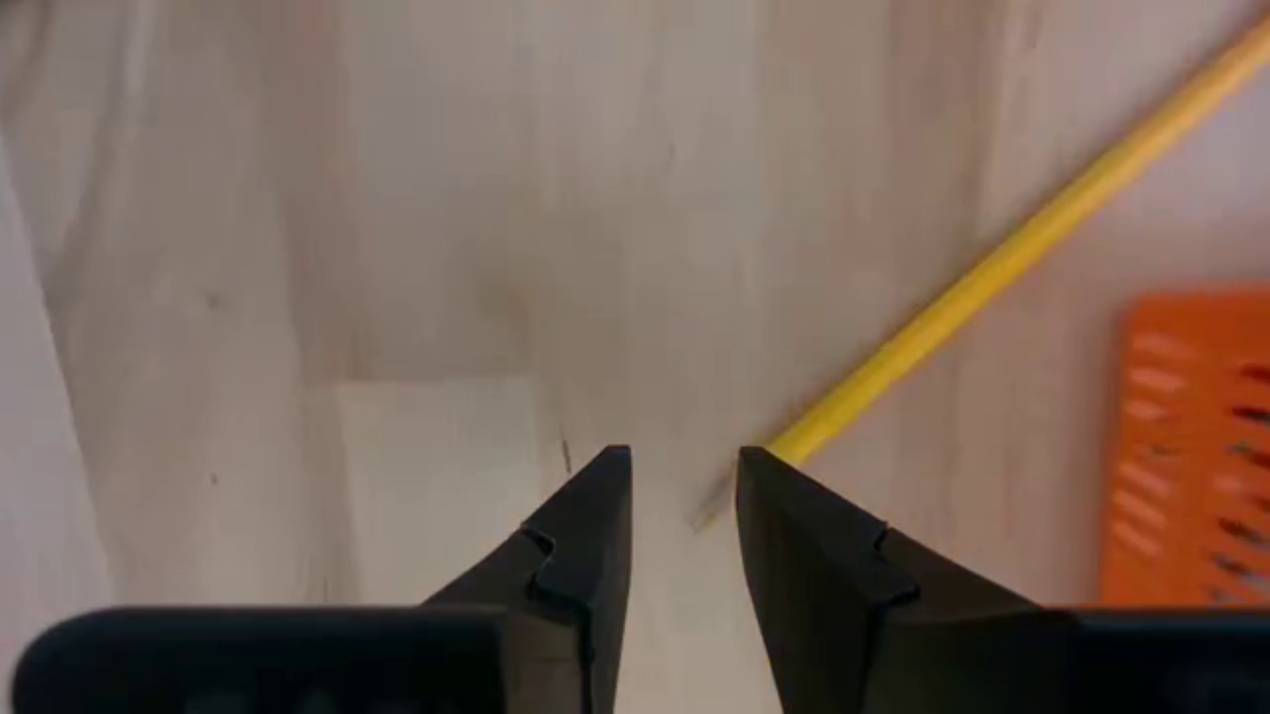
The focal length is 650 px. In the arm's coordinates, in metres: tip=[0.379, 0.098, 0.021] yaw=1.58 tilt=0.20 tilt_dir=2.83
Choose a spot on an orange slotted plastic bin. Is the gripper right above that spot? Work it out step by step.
Orange slotted plastic bin: at (1187, 467)
Going straight down, the gripper lands at: (672, 428)
Error right in the image ~ 0.096 m
Error up in the image ~ -0.003 m
Image right, in the arm's axes = (cos(yaw), sin(yaw)) = (cos(1.58), sin(1.58)) = (-0.009, 1.000)
Image up, in the arm's axes = (-sin(yaw), cos(yaw)) = (-1.000, -0.009)
Move = error right * image right + error up * image up = 0.096 * (-0.009, 1.000) + (-0.003) * (-1.000, -0.009) = (0.002, 0.096) m
Goal = tip + move = (0.379, 0.098) + (0.002, 0.096) = (0.381, 0.194) m
Length of the move = sqrt(0.002**2 + 0.096**2) = 0.096 m
Lined up (within 0.02 m)? 0.096 >= 0.02, so no
